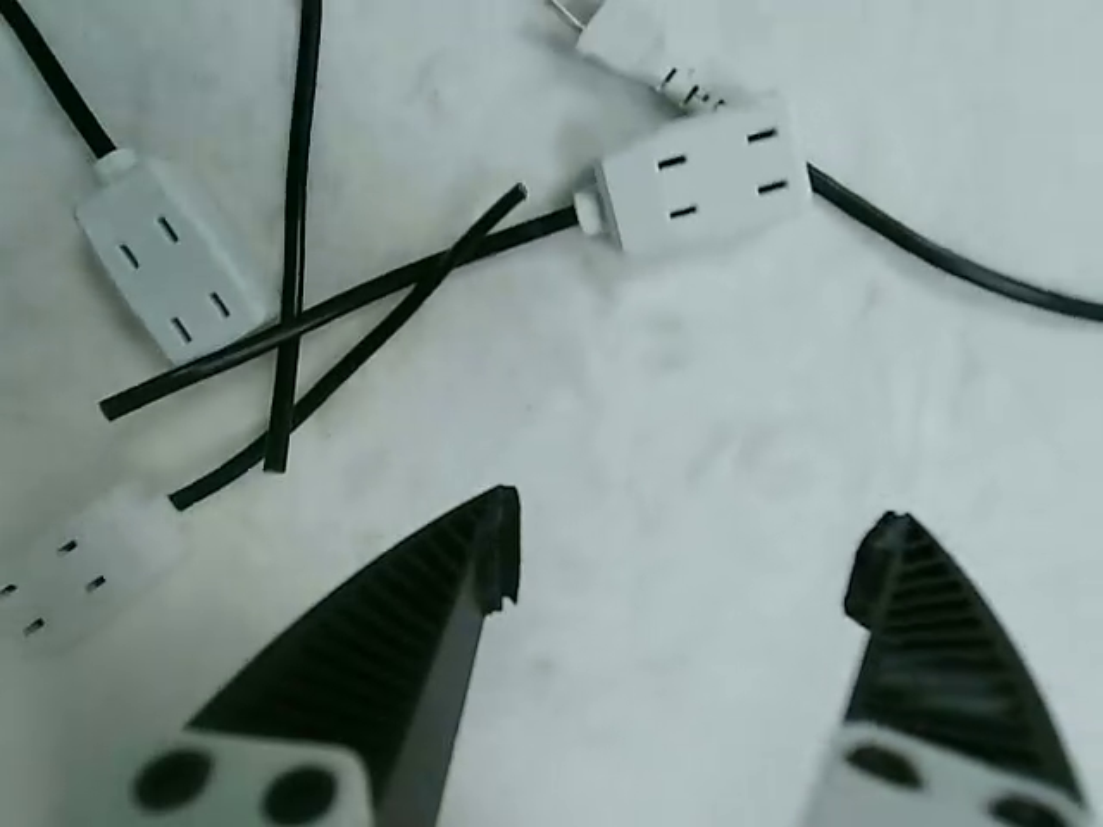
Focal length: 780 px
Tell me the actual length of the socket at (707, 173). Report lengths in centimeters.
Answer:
5.4 centimeters.
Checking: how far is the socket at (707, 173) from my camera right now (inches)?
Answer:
7.3 inches.
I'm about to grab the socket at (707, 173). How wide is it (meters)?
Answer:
0.029 meters.
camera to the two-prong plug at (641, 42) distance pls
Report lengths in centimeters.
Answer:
19.3 centimeters.
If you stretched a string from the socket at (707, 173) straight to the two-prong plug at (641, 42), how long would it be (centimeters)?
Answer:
3.8 centimeters.
